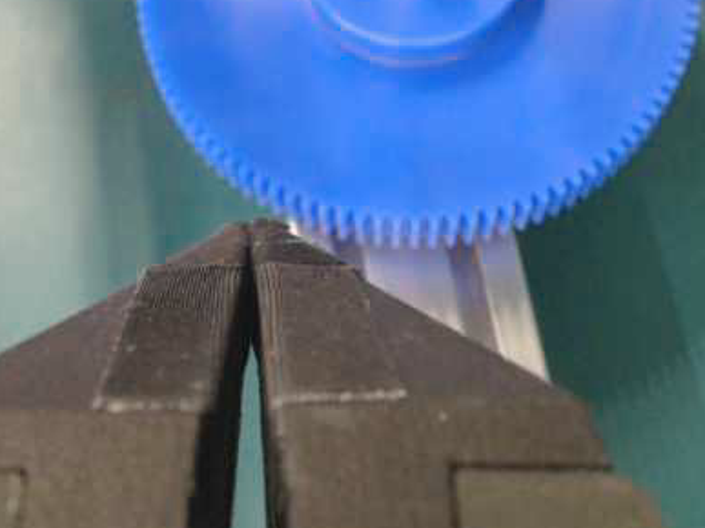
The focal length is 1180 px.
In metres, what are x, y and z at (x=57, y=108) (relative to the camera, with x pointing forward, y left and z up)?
(0.373, 0.094, 0.050)

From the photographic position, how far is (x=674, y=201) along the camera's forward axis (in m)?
0.354

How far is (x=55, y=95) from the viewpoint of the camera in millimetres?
375

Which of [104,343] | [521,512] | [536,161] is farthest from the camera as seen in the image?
[536,161]

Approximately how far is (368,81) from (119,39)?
0.356ft

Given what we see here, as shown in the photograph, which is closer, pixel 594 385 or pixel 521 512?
pixel 521 512

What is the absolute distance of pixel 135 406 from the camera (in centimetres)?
9.4

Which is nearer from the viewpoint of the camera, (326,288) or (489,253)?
(326,288)

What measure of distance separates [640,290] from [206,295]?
24.4cm

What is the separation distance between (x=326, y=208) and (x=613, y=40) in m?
0.088

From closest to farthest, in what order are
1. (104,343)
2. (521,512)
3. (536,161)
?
(521,512) < (104,343) < (536,161)

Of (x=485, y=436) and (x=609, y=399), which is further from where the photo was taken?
(x=609, y=399)

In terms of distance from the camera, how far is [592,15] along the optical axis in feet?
1.039

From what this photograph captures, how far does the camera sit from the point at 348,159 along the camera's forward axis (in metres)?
0.306

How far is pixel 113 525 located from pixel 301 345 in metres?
0.026

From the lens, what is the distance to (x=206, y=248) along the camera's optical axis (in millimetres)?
137

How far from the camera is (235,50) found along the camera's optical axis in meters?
0.316

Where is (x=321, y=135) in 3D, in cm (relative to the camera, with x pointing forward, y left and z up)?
(30.8, 0.8, 3.3)

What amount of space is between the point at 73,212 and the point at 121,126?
0.032 metres

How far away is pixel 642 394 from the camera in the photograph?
335mm

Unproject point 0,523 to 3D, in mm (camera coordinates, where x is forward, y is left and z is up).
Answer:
(79, 24, -18)

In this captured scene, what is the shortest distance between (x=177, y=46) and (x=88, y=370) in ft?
0.745

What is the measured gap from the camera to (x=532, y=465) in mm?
81
